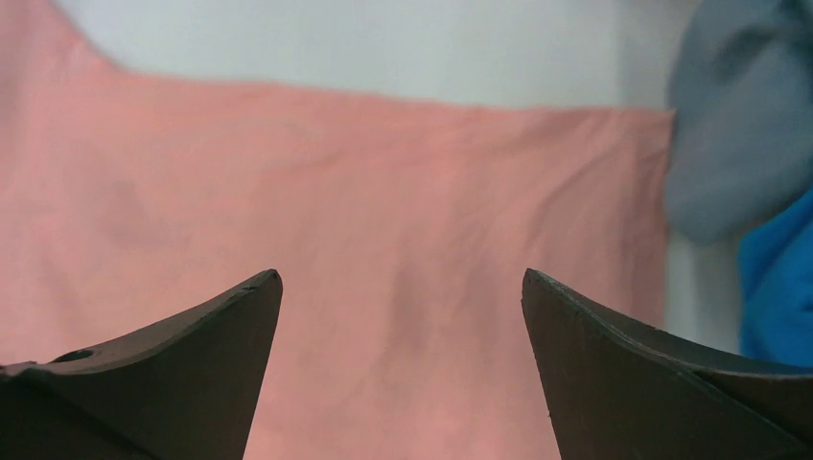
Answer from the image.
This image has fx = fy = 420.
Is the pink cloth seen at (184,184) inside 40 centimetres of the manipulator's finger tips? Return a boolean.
true

